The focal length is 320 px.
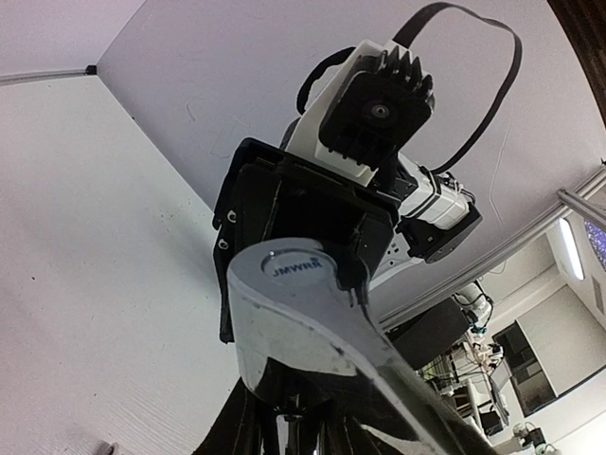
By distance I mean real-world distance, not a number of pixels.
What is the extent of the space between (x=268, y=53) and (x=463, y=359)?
9.649 ft

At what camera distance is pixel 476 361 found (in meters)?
2.29

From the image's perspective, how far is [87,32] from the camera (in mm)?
542

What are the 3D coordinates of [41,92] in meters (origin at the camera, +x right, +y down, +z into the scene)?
(-0.508, -0.258, 0.470)

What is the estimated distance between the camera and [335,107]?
13.3cm

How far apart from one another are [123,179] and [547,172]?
0.96 meters

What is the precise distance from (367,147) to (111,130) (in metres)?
0.65

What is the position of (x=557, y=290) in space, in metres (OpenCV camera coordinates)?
(4.876, 1.278, 4.537)

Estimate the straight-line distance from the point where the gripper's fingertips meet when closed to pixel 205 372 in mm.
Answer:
443

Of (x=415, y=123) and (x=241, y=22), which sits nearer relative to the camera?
(x=415, y=123)

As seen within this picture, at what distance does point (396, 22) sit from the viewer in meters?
0.56

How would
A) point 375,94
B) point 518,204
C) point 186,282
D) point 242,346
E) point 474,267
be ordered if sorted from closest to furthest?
1. point 242,346
2. point 375,94
3. point 186,282
4. point 518,204
5. point 474,267

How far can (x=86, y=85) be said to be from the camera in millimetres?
601

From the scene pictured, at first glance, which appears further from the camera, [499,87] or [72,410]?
[499,87]

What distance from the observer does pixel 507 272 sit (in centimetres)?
464.7

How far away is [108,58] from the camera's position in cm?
66.6

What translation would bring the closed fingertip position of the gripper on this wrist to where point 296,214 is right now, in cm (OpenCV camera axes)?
(0.1, -5.5, 7.5)

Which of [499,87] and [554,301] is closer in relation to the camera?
[499,87]

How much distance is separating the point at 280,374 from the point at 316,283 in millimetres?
20

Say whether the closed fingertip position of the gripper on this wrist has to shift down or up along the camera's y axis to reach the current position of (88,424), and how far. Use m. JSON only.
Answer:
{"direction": "down", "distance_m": 0.184}

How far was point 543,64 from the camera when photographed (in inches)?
20.59

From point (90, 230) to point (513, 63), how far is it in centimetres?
89.0

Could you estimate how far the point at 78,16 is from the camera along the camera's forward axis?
47.3 centimetres

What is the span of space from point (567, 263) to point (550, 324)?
1161mm

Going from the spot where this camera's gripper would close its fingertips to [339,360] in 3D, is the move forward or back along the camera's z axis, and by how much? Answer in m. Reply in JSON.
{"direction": "back", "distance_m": 0.042}

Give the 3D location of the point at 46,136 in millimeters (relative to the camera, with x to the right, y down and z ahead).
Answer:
(-442, -151, 443)

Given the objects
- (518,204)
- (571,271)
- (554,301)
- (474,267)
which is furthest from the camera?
(554,301)
